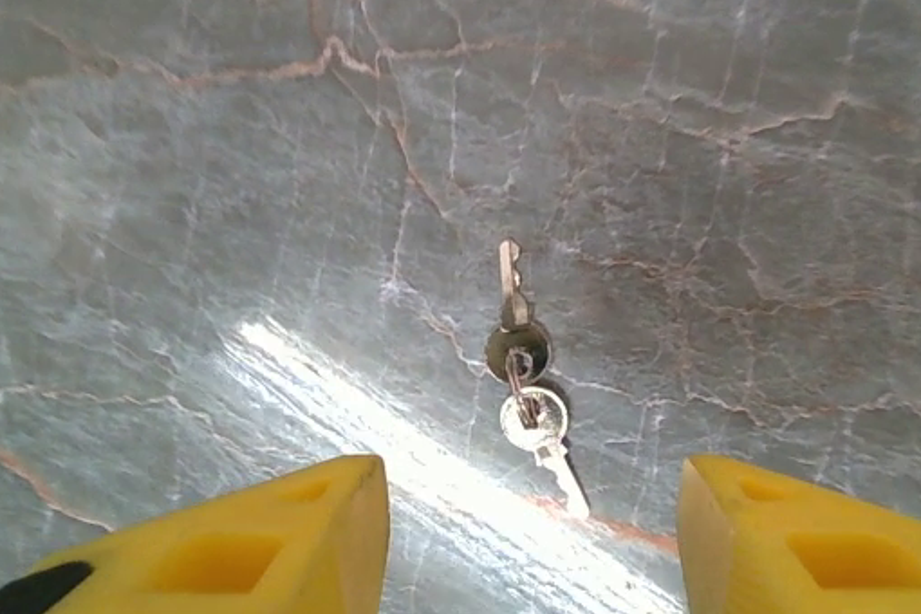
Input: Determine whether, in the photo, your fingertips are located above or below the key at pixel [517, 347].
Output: The fingertips appear below the key at pixel [517, 347] in the photo.
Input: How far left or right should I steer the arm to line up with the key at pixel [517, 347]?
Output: Close to 0.3 centimeters to the left.
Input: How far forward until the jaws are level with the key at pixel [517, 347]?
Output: About 5.5 centimeters, forward only.
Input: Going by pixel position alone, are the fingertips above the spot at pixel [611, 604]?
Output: Yes.
